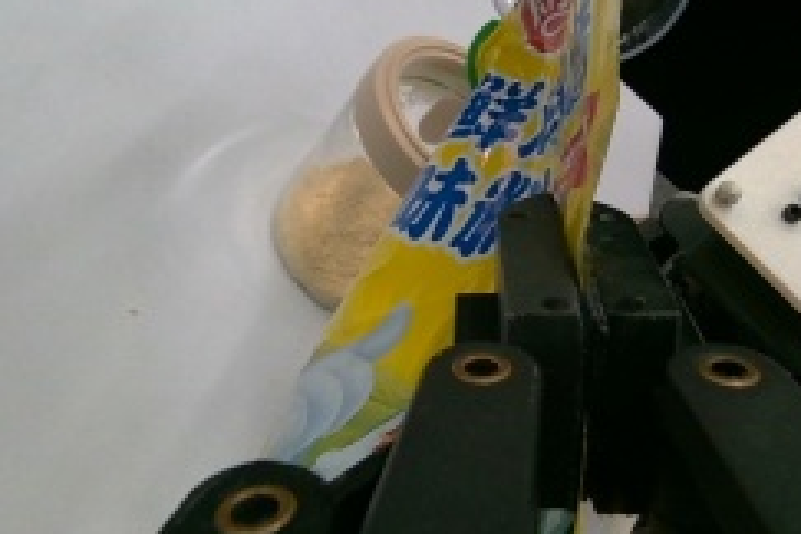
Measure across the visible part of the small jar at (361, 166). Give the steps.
Real size ≈ 11.2 cm
Edge pixels: (293, 275), (441, 41)
Size in the image = √((441 - 293)² + (275 - 41)²) = 277 px
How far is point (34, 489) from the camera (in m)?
0.210
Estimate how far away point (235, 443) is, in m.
0.252
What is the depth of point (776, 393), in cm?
6.9
